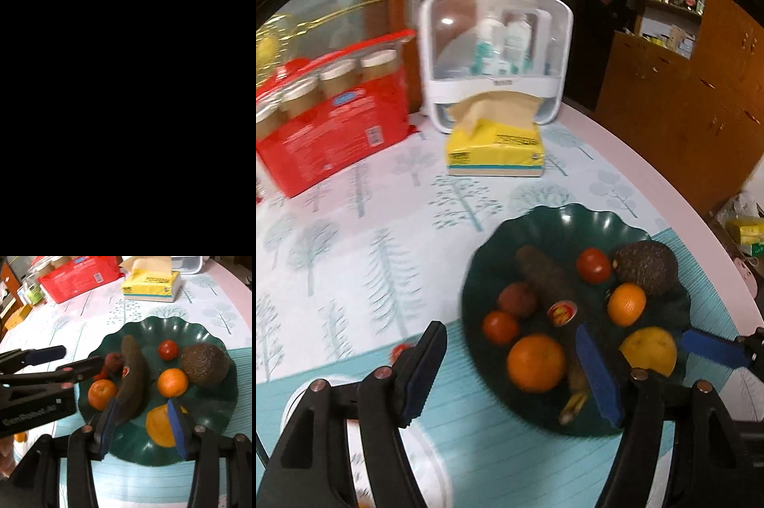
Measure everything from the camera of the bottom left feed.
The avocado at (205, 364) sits 15.6 centimetres from the camera.
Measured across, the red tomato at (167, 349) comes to 3.2 centimetres.
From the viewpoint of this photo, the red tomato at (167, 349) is 21.0 centimetres away.
